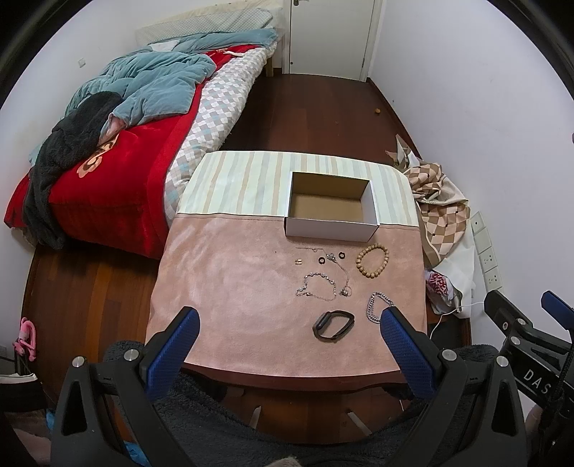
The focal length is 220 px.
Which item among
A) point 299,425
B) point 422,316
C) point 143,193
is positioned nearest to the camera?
point 422,316

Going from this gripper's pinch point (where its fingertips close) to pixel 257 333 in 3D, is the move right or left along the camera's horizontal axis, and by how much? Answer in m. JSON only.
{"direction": "left", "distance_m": 0.056}

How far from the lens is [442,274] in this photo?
2.327ft

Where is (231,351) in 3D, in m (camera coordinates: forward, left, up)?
(0.353, 0.102, -0.193)

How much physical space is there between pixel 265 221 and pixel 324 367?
321 millimetres

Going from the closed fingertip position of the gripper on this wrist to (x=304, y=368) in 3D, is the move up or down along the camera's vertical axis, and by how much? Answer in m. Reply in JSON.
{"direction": "down", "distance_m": 0.184}

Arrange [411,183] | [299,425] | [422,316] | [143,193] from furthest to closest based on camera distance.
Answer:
[411,183] > [299,425] > [143,193] > [422,316]

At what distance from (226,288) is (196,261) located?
0.092 meters

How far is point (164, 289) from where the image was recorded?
399 millimetres

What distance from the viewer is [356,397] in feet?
2.203

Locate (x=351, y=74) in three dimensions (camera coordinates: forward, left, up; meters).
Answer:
(1.855, -0.707, 1.893)

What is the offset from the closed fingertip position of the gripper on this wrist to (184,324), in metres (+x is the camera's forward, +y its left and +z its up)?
(-0.039, 0.049, -0.004)

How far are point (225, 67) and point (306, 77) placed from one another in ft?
4.450

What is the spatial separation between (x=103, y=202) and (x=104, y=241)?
24.8 centimetres

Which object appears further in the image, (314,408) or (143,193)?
(314,408)

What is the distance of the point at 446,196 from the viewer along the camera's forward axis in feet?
2.626

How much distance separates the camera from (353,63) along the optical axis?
1707 mm

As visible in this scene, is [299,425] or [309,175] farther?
[299,425]

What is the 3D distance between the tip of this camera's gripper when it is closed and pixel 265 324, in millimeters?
276

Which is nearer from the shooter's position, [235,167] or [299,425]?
[235,167]

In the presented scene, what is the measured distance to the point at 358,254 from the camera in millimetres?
449

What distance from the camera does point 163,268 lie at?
1.374 feet

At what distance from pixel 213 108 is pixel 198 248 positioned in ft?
1.882

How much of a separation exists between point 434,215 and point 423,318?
629 mm

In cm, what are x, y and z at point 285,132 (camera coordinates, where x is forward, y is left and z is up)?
(134.4, 2.2, 75.1)

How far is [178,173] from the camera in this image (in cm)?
51.5

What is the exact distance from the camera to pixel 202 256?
1.434 feet
